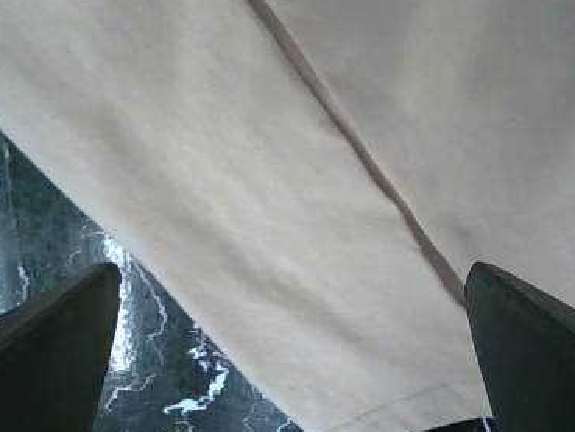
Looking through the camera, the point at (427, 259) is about 223 mm away.
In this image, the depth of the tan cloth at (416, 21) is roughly 170 mm.
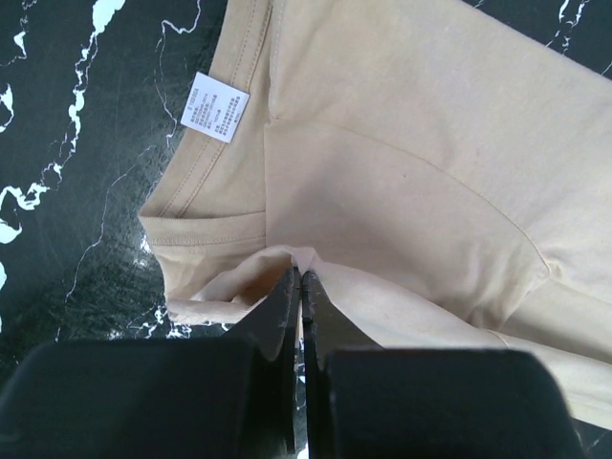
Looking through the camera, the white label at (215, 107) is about 215 mm away.
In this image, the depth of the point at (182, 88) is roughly 218 mm.
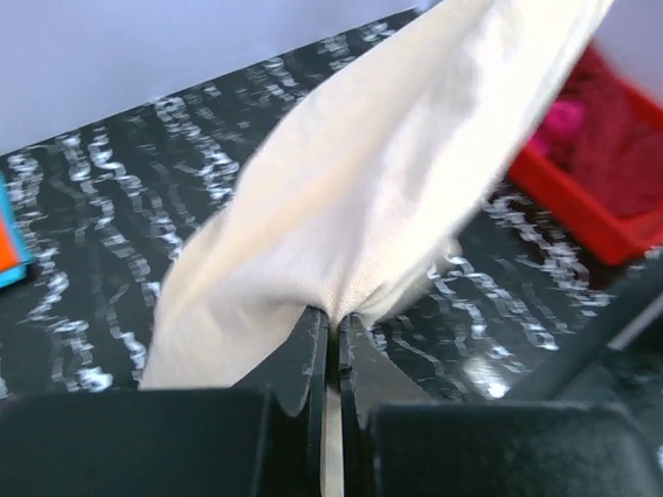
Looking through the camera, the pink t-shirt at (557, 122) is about 719 mm away.
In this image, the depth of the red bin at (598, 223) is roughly 633 mm.
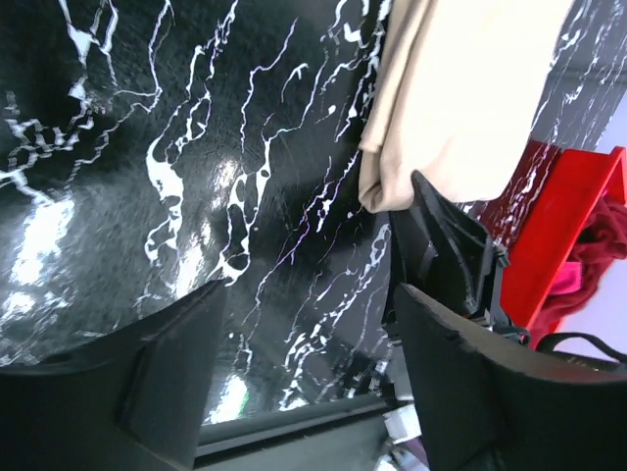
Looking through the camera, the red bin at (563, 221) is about 583 mm away.
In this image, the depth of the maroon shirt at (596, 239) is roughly 643 mm.
